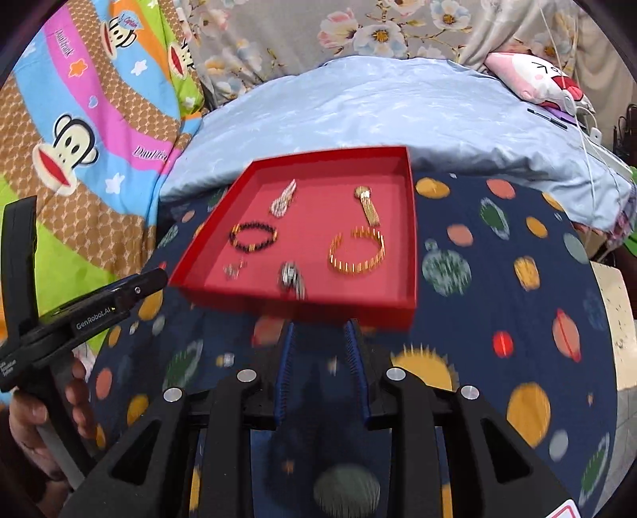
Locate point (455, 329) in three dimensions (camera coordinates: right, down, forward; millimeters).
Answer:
(115, 52, 182)

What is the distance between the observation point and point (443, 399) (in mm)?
64

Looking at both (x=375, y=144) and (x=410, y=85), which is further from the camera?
(x=410, y=85)

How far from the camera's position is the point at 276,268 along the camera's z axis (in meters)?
0.270

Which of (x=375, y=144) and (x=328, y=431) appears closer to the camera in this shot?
(x=328, y=431)

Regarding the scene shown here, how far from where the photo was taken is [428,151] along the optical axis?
12.38 inches

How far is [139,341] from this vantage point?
25.2cm

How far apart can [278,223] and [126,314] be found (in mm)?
230

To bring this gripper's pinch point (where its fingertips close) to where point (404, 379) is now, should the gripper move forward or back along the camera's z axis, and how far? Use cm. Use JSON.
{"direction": "back", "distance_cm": 6.1}

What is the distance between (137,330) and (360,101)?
2.090ft

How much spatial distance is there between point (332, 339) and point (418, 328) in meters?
0.074

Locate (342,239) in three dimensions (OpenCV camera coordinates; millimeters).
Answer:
(25, -32, 272)

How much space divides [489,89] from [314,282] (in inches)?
35.58

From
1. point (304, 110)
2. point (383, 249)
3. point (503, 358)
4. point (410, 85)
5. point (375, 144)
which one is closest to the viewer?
point (503, 358)

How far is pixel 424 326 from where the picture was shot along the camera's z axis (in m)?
0.192

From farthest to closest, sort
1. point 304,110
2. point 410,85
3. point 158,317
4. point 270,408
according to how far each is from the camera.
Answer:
point 410,85 > point 304,110 > point 158,317 > point 270,408

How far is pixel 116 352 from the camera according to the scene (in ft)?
0.815

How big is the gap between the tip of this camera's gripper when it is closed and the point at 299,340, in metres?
0.088

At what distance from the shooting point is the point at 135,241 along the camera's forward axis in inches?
15.16

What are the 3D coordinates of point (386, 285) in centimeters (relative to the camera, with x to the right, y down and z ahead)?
(6.2, 1.6, 22.5)

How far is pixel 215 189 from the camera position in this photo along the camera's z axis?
44.5 centimetres

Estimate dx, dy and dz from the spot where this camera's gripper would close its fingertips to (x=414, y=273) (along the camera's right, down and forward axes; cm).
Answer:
(6.8, -3.3, 4.3)

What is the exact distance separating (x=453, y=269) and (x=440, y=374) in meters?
0.105

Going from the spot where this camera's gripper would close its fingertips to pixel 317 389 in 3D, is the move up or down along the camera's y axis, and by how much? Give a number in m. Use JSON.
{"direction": "down", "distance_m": 0.061}

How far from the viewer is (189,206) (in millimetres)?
441

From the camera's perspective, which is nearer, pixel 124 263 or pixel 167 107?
pixel 124 263

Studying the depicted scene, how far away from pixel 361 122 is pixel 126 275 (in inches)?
21.26
